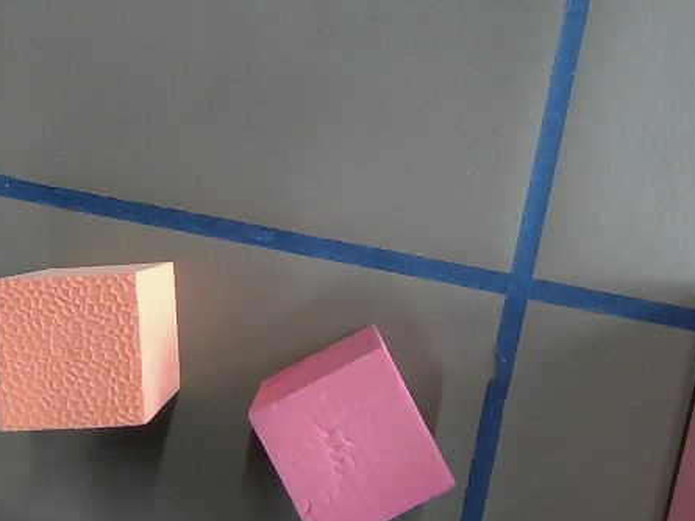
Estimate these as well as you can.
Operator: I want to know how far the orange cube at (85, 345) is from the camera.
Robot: 278 mm.
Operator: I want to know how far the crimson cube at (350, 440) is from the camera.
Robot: 285 mm.
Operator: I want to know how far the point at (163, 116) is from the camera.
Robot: 332 mm.
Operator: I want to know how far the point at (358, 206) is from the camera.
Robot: 336 mm.
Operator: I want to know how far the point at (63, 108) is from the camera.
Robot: 330 mm.
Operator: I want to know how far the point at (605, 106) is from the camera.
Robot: 335 mm.
